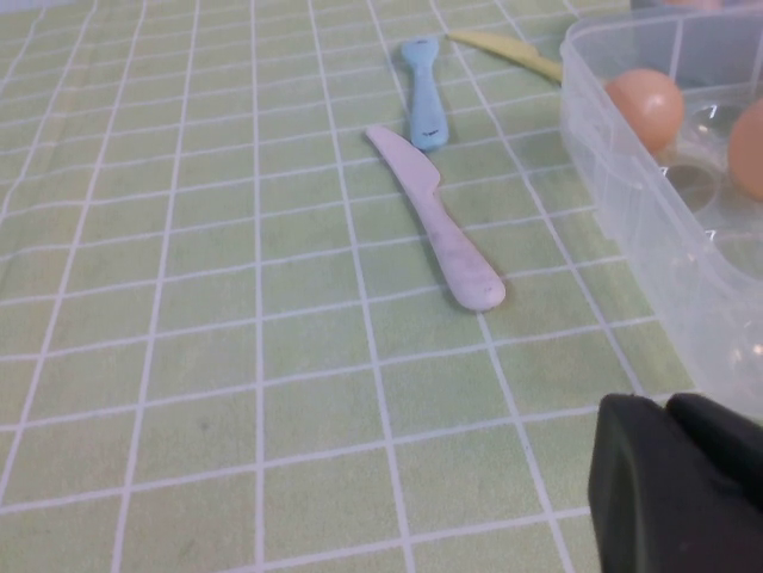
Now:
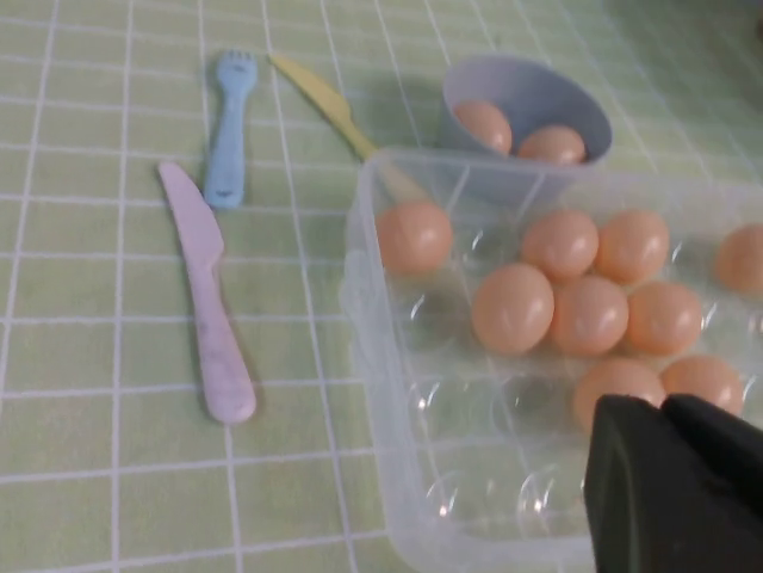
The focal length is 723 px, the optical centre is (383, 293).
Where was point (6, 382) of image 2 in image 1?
[263, 308]
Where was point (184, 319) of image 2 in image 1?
[416, 238]
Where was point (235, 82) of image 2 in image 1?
[419, 54]
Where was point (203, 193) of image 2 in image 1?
[411, 141]
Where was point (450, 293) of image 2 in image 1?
[696, 165]
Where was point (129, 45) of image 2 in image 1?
[322, 60]
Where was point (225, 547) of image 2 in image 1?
[502, 418]
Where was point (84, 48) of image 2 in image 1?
[284, 70]
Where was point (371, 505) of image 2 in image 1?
[664, 364]
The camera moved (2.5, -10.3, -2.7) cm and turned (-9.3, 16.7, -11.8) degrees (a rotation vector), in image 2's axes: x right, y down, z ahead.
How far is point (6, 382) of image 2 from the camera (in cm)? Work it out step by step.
Match in image 1: (263, 308)
Lens distortion: small
With the camera's turn undone = (263, 308) rotated by (9.3, -16.7, 11.8) degrees = (39, 134)
Shift in y = 134 - 382 = -248 px
Pixels from centre = 134 - 293 = -159 px
Depth = (focal length · move down - pixels from centre · move ahead) / shift = (723 · (-10.3) - (-159) · (-2.7)) / (-248) = (-7446.9 - 429.3) / (-248) = -7876.2 / (-248) = 31.8 cm
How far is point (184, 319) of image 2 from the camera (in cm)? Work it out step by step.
Match in image 1: (416, 238)
Lens distortion: small
With the camera's turn undone = (416, 238) rotated by (9.3, -16.7, 11.8) degrees = (225, 100)
Shift in y = 100 - 319 = -219 px
Pixels from centre = 100 - 293 = -193 px
Depth = (focal length · move down - pixels from centre · move ahead) / shift = (723 · (-10.3) - (-193) · (-2.7)) / (-219) = (-7446.9 - 521.1) / (-219) = -7968 / (-219) = 36.4 cm
